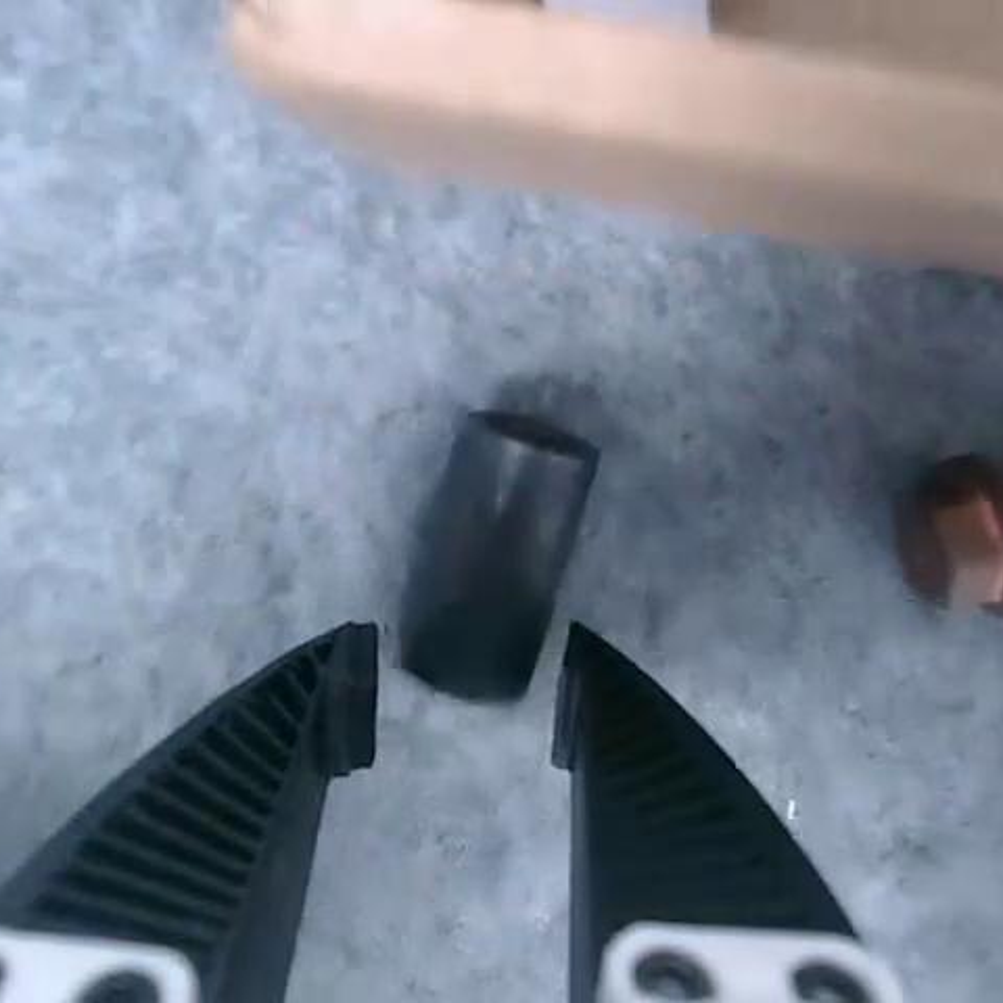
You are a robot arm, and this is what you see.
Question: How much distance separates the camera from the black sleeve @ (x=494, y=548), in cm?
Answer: 11.5 cm.

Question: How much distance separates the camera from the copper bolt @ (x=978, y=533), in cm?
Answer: 10.8 cm.

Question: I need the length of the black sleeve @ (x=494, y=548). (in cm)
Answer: I'd say 3.7 cm.

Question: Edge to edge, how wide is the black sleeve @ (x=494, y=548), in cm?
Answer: It's about 2.1 cm across.

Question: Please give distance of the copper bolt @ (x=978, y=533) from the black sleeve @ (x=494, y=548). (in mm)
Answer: ~56 mm

